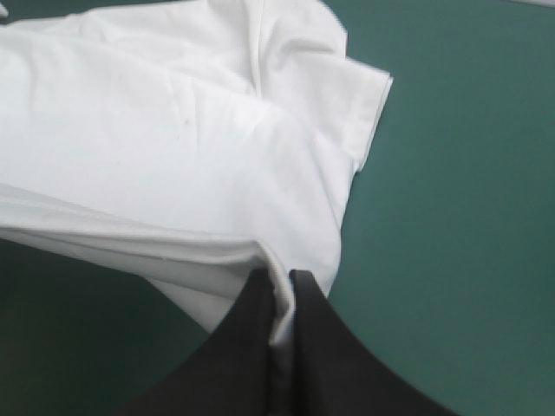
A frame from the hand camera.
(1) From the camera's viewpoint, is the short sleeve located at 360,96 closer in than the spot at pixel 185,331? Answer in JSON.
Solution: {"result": false}
